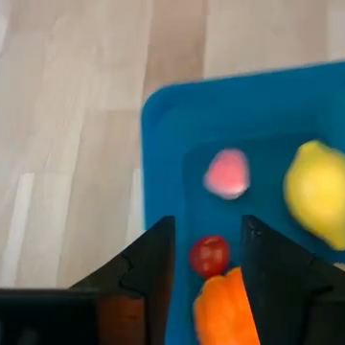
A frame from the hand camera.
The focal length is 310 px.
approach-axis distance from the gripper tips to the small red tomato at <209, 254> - 6 centimeters.
